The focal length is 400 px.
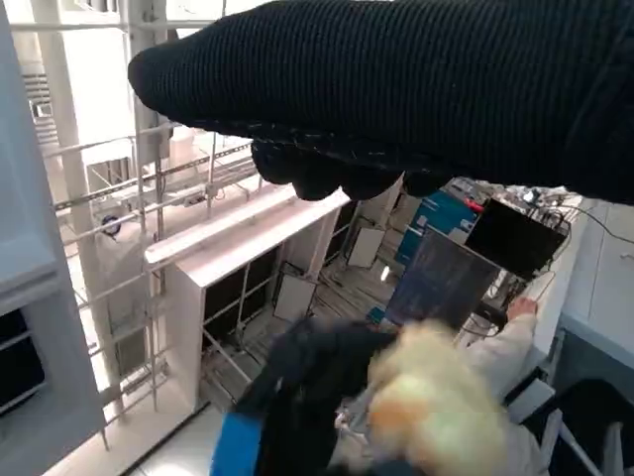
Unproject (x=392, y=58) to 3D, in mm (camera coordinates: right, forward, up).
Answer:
(11, 58, 26)

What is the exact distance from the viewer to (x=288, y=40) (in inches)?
2.50

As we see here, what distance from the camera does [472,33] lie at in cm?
5.5

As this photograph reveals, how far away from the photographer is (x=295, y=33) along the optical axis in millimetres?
63

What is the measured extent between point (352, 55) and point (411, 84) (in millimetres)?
10

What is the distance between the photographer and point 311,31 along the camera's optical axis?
2.44 inches

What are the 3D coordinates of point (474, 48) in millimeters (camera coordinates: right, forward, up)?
(22, 55, 26)

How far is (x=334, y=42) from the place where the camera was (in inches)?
2.39

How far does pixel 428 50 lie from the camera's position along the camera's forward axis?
0.057m

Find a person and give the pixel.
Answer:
(505,347)

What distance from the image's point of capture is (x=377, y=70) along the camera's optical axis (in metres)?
0.060

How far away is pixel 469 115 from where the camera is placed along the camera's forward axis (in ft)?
0.187
